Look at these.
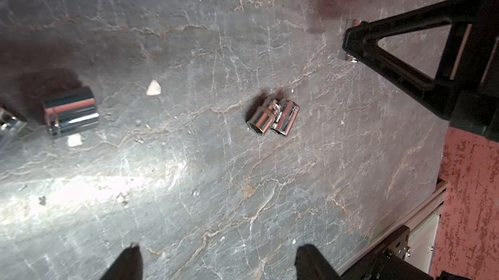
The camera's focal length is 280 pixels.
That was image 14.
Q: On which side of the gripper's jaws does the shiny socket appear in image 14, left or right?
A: left
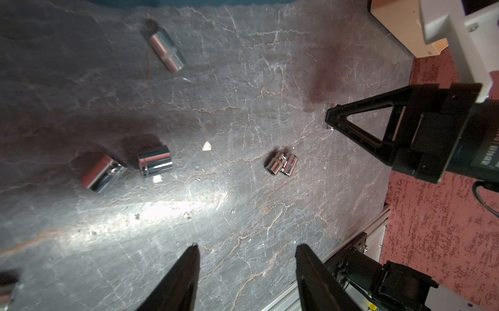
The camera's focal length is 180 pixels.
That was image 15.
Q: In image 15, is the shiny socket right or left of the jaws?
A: left
